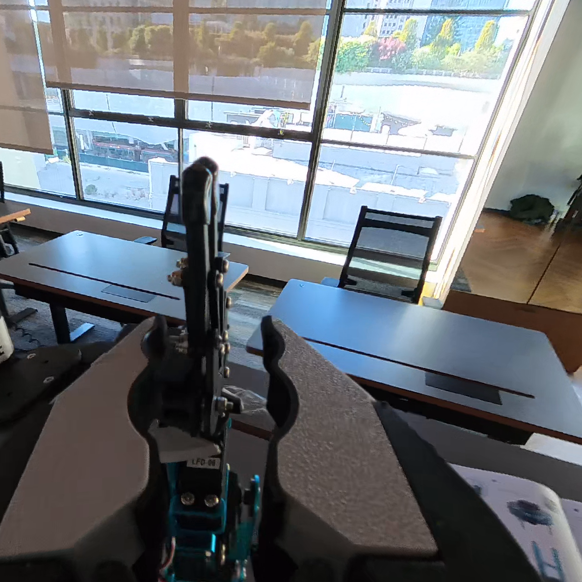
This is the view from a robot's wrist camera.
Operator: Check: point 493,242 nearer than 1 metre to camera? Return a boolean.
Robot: false
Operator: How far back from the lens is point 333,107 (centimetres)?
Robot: The depth is 340.4 centimetres.
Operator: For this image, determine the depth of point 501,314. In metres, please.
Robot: Roughly 3.022 metres from the viewpoint.
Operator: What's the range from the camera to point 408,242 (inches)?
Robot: Close to 98.7 inches.
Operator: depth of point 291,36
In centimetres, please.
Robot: 327.0 centimetres from the camera.
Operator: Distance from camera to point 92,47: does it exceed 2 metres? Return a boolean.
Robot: true
